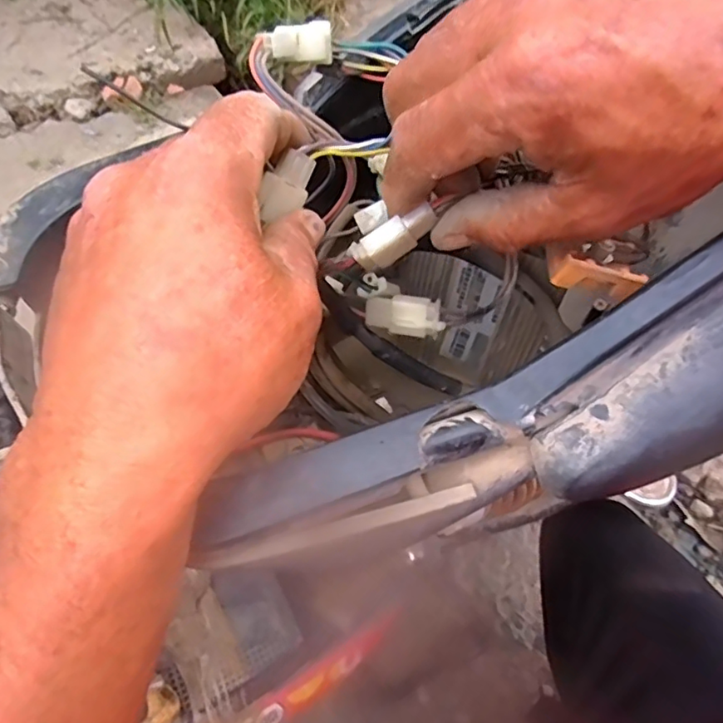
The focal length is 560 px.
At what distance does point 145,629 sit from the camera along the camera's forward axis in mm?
149

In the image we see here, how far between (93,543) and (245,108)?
0.138 metres

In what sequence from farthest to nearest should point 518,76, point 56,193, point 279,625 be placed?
point 279,625 → point 56,193 → point 518,76

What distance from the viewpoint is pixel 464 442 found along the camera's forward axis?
20.7cm

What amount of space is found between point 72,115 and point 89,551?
1.447m

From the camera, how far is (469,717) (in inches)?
29.05

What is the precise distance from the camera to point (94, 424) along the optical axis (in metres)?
0.141

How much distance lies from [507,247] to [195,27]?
1554 mm

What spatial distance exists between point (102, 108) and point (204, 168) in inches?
55.14

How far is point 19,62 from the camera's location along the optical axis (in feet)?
4.388

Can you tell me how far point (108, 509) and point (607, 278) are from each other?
192mm

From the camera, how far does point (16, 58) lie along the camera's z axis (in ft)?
4.416

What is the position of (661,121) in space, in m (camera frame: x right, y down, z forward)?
(0.084, -0.067, 0.159)

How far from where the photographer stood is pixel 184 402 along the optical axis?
0.145m

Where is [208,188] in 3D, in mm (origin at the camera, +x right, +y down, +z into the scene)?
(-43, -49, 158)

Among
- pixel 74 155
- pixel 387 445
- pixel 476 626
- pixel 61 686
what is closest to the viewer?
pixel 61 686

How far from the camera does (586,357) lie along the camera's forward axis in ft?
0.670

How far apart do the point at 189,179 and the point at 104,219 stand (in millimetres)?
27

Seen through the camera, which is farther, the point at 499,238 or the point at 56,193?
the point at 56,193

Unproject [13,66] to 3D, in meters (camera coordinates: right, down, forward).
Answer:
(-0.817, -0.694, 1.327)

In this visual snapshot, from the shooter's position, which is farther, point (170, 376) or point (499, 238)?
point (499, 238)

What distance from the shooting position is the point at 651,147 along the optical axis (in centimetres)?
16.3

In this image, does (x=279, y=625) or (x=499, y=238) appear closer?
(x=499, y=238)
